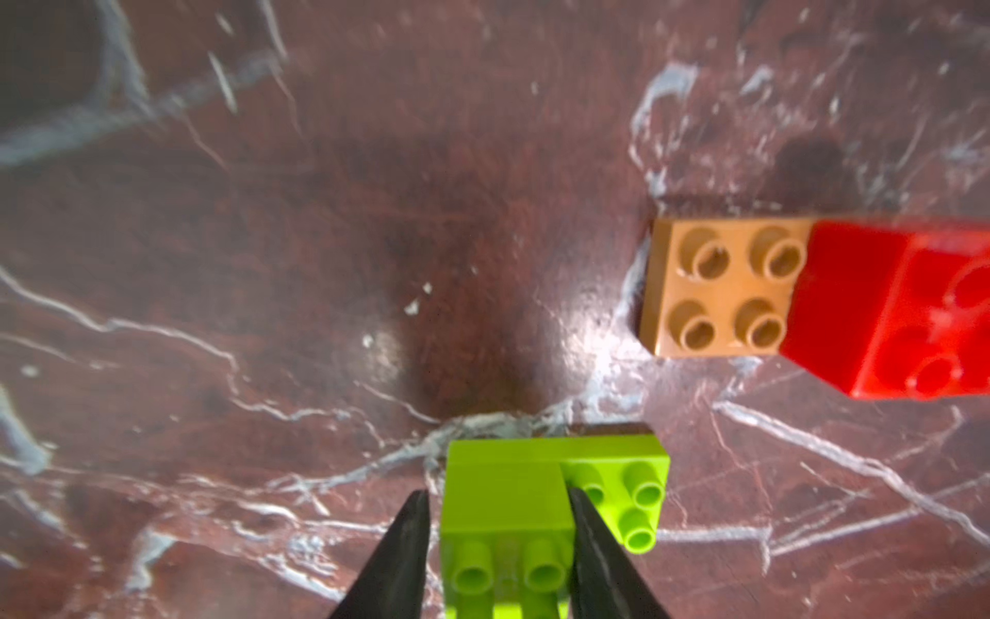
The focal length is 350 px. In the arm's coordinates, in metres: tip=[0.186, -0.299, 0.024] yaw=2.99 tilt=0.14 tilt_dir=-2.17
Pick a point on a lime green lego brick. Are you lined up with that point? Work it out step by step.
Lime green lego brick: at (503, 509)
Where the gripper would land: (493, 504)
Error right in the picture ≈ 0.002 m
Error up in the picture ≈ 0.009 m
Picture right, in the arm's axes = (cos(yaw), sin(yaw)) = (cos(2.99), sin(2.99)) = (-0.989, 0.151)
Picture up, in the arm's axes = (-sin(yaw), cos(yaw)) = (-0.151, -0.989)
Move = error right · picture right + error up · picture up = 0.002 · (-0.989, 0.151) + 0.009 · (-0.151, -0.989) = (-0.003, -0.009) m
Goal = tip + move = (0.186, -0.299) + (-0.003, -0.009) = (0.183, -0.308) m
Length of the move = √((-0.003)² + (-0.009)²) = 0.009 m
Lined up (within 0.02 m)? 0.009 < 0.02, so yes
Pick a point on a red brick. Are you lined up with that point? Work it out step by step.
Red brick: at (900, 311)
Where the gripper would land: (493, 504)
Error right in the picture ≈ 0.075 m
Error up in the picture ≈ 0.058 m
Picture right, in the arm's axes = (cos(yaw), sin(yaw)) = (cos(2.99), sin(2.99)) = (-0.989, 0.151)
Picture up, in the arm's axes = (-sin(yaw), cos(yaw)) = (-0.151, -0.989)
Move = error right · picture right + error up · picture up = 0.075 · (-0.989, 0.151) + 0.058 · (-0.151, -0.989) = (-0.083, -0.046) m
Goal = tip + move = (0.186, -0.299) + (-0.083, -0.046) = (0.103, -0.345) m
Length of the move = √((-0.083)² + (-0.046)²) = 0.095 m
Lined up (within 0.02 m)? 0.095 ≥ 0.02, so no
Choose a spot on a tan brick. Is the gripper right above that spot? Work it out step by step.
Tan brick: at (718, 289)
Where the gripper would land: (493, 504)
Error right in the picture ≈ 0.053 m
Error up in the picture ≈ 0.057 m
Picture right, in the arm's axes = (cos(yaw), sin(yaw)) = (cos(2.99), sin(2.99)) = (-0.989, 0.151)
Picture up, in the arm's axes = (-sin(yaw), cos(yaw)) = (-0.151, -0.989)
Move = error right · picture right + error up · picture up = 0.053 · (-0.989, 0.151) + 0.057 · (-0.151, -0.989) = (-0.061, -0.048) m
Goal = tip + move = (0.186, -0.299) + (-0.061, -0.048) = (0.125, -0.347) m
Length of the move = √((-0.061)² + (-0.048)²) = 0.078 m
Lined up (within 0.02 m)? 0.078 ≥ 0.02, so no
